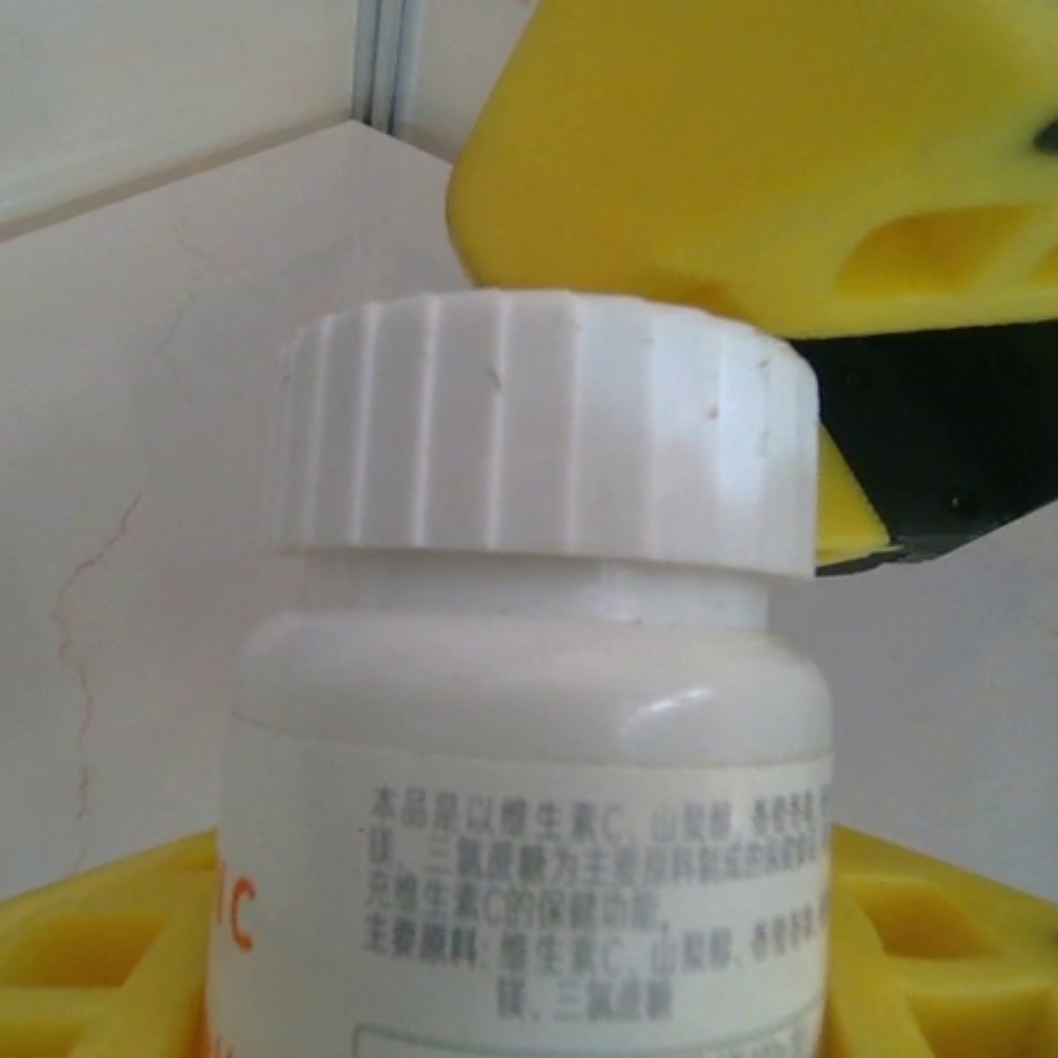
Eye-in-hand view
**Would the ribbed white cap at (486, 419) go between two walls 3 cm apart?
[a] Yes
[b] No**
a

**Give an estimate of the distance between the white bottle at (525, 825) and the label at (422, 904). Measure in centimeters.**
0.7 cm

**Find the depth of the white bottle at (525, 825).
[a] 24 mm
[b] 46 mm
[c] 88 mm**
b

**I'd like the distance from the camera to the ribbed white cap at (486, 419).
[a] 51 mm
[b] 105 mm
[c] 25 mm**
a

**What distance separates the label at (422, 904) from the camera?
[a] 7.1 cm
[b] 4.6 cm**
b

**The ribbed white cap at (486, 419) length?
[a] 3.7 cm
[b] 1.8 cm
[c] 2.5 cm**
a

